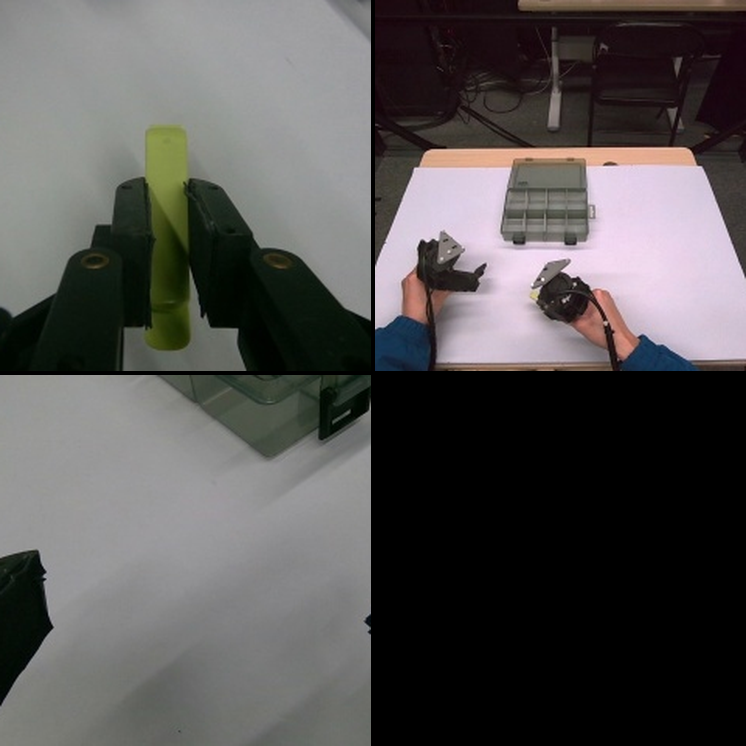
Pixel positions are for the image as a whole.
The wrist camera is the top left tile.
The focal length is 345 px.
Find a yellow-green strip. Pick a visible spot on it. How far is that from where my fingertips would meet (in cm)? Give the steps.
Where the fingertips would meet: at (165, 207), depth ≈ 11.2 cm
Yellow-green strip: at (167, 167), depth ≈ 10.4 cm
Forward = object depth - fingertip depth = 10.4 - 11.2 = -0.8 cm
Right of the fingertips ≈ 0.0 cm
Down from the fingertips ≈ -1.2 cm
Distance = √(forward² + right² + down²) = √((-0.8)² + 0.0² + (-1.2)²) = 1.4 cm
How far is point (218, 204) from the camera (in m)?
0.087
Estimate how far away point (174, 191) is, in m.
0.101
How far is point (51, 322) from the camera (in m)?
0.054
